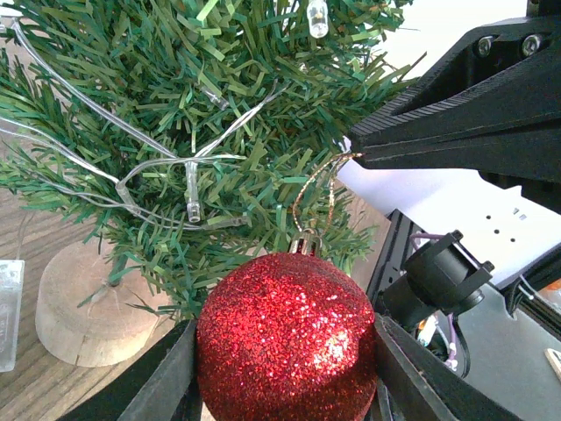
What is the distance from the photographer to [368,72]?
14.6cm

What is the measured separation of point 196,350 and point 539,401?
67.4cm

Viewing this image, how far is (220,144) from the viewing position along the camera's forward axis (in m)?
0.150

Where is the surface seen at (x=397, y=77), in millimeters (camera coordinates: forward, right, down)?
(151, 50, -60)

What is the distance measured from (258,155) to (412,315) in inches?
15.80

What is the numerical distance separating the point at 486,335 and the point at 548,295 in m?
0.417

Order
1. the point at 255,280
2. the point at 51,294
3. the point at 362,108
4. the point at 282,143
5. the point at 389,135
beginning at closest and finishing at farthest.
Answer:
the point at 255,280, the point at 389,135, the point at 362,108, the point at 282,143, the point at 51,294

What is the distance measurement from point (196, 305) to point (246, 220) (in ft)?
0.121

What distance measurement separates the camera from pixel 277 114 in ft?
0.546

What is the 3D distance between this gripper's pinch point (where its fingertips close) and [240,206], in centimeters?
5.4

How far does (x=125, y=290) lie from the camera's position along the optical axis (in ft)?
0.902

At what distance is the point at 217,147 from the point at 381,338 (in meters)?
0.105

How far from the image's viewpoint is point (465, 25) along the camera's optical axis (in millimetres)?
582

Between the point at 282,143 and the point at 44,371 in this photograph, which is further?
the point at 44,371

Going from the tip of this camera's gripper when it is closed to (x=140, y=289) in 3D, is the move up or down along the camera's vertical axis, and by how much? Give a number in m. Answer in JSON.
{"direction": "down", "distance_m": 0.028}

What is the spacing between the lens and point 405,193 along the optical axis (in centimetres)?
74.0

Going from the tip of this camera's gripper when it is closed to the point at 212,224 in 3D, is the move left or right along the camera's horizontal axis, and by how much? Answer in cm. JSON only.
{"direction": "left", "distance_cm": 3.0}

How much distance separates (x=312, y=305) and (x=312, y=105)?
0.365ft

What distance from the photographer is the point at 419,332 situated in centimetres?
50.7

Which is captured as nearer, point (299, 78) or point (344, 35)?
point (344, 35)

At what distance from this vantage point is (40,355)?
0.257 meters

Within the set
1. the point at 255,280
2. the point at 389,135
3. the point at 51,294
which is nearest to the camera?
the point at 255,280

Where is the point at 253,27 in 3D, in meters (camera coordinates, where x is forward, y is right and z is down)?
(0.122, -0.011, -0.066)

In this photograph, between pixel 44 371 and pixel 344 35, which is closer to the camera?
pixel 344 35

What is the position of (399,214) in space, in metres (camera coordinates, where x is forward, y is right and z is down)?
(0.752, 0.252, 0.002)

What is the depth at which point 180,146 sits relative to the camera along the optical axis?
0.171 metres

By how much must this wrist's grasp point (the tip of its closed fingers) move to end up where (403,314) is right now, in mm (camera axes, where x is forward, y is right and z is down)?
(358, 158, 99)
